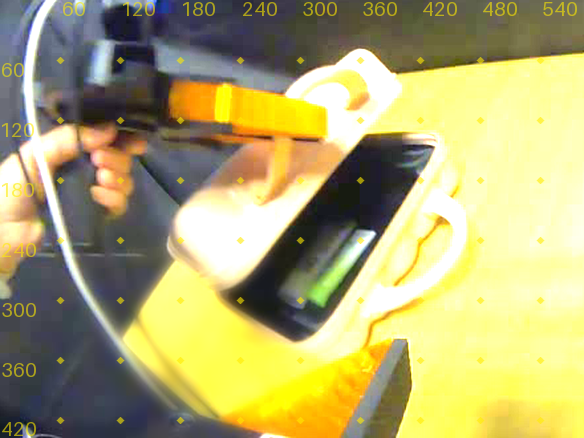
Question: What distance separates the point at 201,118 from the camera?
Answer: approximately 0.269 m

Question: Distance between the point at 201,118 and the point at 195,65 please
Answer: approximately 0.831 m

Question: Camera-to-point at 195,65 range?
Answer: approximately 1.000 m

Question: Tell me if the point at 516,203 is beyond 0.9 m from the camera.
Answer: no

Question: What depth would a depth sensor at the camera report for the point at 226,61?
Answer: approximately 0.958 m

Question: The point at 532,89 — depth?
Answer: approximately 0.543 m

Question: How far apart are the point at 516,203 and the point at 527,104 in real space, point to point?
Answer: approximately 0.213 m

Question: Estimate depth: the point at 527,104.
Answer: approximately 0.529 m

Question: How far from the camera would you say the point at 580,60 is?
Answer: approximately 0.514 m

